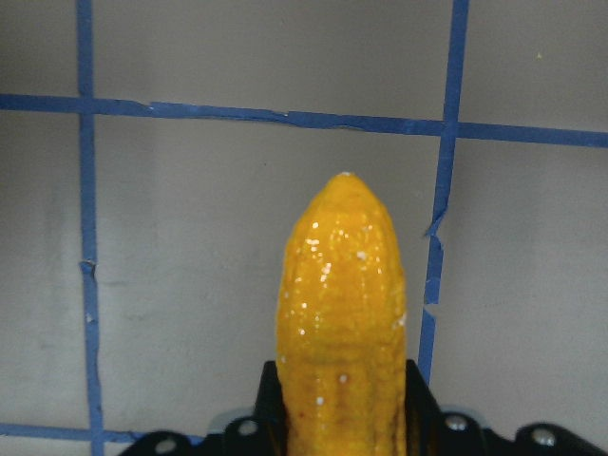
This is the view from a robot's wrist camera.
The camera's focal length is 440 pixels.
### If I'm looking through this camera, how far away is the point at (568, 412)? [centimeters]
About 33 cm.

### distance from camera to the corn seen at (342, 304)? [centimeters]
13 cm, roughly.

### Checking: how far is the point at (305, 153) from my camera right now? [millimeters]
Maybe 300 mm.

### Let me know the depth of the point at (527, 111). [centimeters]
The camera is 30 cm from the point at (527, 111).

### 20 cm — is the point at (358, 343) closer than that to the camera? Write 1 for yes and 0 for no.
1

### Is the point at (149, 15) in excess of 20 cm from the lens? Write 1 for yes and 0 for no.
1

